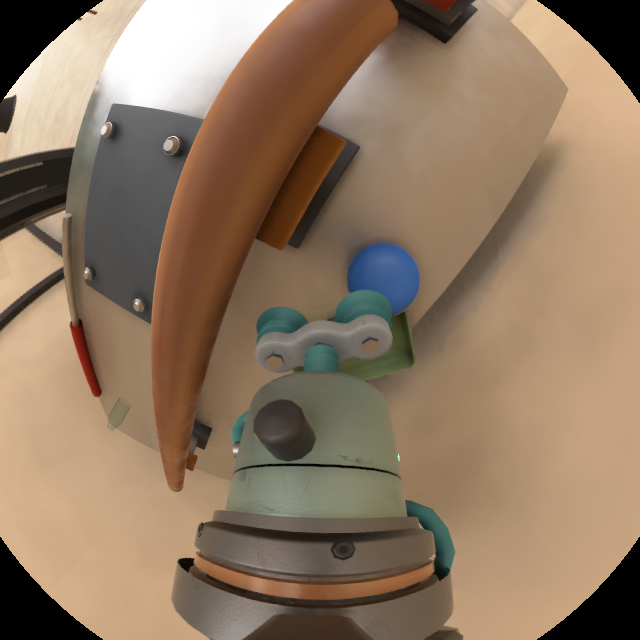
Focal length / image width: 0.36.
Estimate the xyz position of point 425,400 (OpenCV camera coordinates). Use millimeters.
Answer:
(143, 109, 281)

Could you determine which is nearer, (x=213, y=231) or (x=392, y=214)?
(x=213, y=231)

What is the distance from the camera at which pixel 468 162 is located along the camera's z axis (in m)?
0.150

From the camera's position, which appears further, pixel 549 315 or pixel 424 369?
pixel 424 369

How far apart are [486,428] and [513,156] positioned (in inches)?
11.13

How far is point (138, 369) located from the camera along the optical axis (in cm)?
31.6

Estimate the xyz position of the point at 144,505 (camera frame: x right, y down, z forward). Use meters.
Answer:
(-0.623, 0.659, 0.466)

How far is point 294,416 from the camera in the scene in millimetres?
44

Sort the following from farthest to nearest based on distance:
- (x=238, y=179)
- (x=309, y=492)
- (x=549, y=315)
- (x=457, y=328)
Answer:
(x=457, y=328) → (x=549, y=315) → (x=238, y=179) → (x=309, y=492)

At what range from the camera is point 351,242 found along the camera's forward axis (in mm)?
203

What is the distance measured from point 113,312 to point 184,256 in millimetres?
305

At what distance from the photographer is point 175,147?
128 mm

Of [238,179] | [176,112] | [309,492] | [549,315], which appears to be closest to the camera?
[309,492]

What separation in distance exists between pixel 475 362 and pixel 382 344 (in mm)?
202

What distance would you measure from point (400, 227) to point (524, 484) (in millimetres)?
264

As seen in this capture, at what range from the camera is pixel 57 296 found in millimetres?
719

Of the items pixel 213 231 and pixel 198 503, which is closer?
pixel 213 231

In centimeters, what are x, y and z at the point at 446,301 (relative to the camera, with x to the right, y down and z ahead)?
(19.7, -2.9, 32.5)

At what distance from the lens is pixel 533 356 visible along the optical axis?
16.2 cm

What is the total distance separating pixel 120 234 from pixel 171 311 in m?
0.190

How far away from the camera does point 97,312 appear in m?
0.251

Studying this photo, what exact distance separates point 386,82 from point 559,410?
31.7 cm

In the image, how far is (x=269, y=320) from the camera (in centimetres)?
12.9
